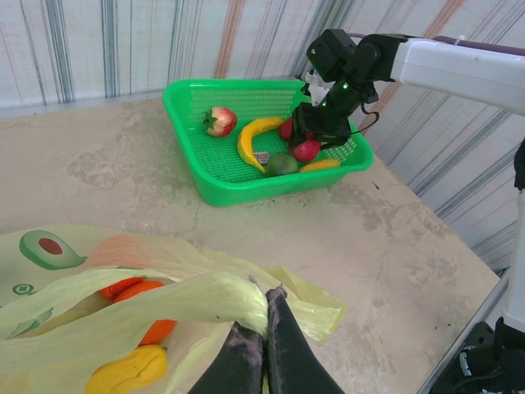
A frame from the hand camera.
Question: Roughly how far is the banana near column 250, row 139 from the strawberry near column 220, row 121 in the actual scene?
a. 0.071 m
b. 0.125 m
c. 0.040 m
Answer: a

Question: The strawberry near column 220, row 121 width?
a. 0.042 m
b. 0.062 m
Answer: b

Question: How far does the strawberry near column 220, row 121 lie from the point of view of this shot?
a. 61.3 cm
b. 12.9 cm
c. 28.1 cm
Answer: a

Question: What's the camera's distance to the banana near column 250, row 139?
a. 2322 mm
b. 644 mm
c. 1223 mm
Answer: b

